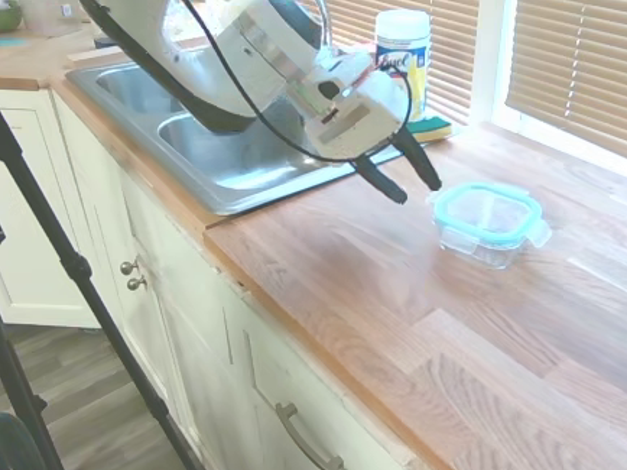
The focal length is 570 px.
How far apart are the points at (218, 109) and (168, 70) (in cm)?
7.9
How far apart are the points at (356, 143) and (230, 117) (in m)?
0.191
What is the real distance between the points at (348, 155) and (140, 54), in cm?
33.6
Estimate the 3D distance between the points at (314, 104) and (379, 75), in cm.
9.3
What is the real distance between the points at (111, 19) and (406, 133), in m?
0.369
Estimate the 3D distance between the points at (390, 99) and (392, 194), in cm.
17.8
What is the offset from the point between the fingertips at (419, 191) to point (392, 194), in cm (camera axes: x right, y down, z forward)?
-3.8, 0.4, 2.6
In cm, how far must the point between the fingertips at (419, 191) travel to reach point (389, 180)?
5.3
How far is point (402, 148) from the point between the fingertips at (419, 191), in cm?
9.0
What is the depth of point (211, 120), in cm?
63.6
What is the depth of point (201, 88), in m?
0.611
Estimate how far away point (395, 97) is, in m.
0.695
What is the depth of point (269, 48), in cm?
62.2
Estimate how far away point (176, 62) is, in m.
0.568
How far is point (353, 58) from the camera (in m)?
0.704
